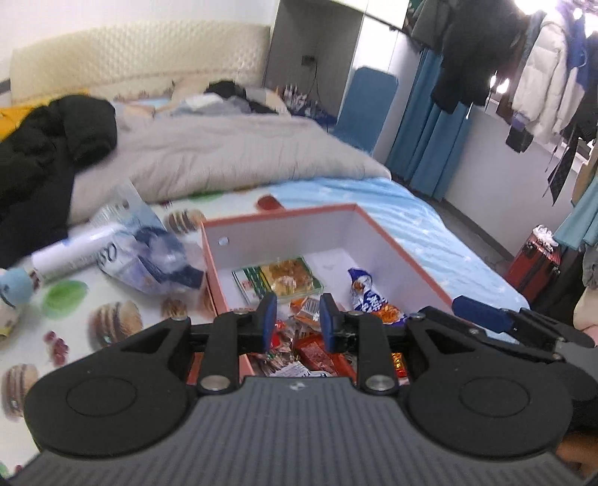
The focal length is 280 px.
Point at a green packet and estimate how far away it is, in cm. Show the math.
Pixel: (291, 279)
Edges: (240, 288), (313, 274)
Span in pixels = √((313 − 240)² + (288 − 274)²) = 74 px
Real span ≈ 14.1 cm
Distance from the camera = focal length × real span ÷ span in pixels = 280 × 14.1 ÷ 74 = 53.4 cm
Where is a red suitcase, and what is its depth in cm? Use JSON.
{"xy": [534, 267], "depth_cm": 116.5}
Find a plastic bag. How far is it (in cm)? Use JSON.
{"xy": [146, 257], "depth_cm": 38.5}
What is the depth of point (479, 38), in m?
0.811
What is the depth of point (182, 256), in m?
0.406
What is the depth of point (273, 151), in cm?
81.8
